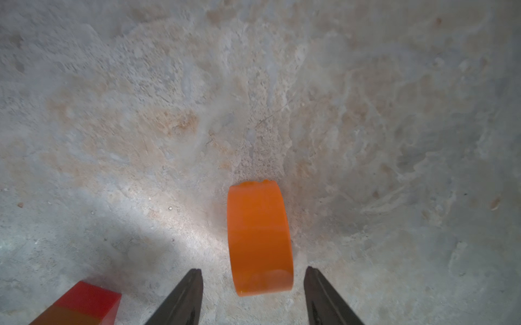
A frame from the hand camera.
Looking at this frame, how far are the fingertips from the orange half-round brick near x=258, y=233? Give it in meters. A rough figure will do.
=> 0.02 meters
